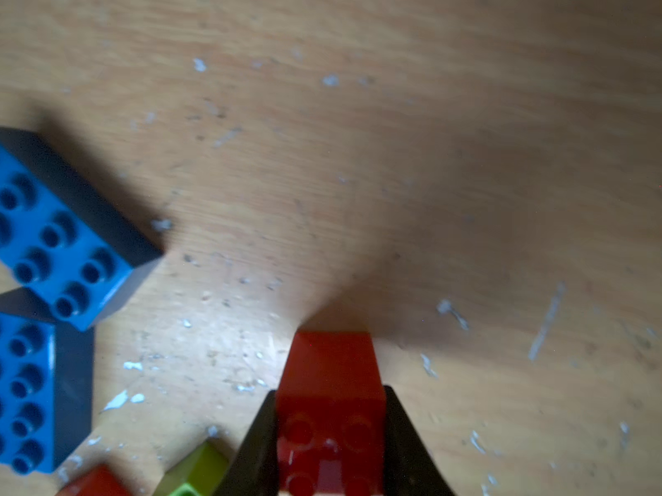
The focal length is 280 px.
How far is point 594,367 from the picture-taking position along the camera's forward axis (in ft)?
0.39

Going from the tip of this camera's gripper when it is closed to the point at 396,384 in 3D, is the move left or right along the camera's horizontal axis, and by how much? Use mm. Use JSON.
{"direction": "right", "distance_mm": 31}

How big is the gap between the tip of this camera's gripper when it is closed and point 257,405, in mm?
43

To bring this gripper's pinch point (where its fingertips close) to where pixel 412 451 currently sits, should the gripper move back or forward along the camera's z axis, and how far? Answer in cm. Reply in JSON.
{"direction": "back", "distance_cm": 2.7}

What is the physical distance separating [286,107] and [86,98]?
7.3 cm

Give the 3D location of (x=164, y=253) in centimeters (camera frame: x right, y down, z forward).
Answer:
(-6.7, 0.2, 10.9)

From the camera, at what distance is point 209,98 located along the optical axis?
9.7cm

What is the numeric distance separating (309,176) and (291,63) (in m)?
0.04

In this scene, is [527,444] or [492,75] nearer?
[492,75]

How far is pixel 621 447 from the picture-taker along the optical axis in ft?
0.42

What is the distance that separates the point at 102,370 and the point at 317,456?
107 millimetres

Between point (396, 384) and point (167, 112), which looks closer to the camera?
point (167, 112)

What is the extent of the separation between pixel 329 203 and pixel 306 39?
5.2 cm

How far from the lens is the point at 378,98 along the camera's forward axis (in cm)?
9.8

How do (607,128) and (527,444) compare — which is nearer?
(607,128)

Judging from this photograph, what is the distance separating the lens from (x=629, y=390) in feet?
0.40

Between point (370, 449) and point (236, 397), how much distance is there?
0.07m

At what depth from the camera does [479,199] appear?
0.346 ft

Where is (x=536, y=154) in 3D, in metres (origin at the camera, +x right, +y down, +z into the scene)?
(0.073, -0.031, 0.102)

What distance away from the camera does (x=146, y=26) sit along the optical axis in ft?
0.30

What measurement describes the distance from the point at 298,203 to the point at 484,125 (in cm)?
7.1

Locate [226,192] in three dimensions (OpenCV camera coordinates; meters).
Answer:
(-0.040, -0.020, 0.104)

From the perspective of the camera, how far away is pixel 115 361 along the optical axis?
0.12 m

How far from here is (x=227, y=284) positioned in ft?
0.36

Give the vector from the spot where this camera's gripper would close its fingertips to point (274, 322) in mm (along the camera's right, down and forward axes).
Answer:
(-20, -21, 19)
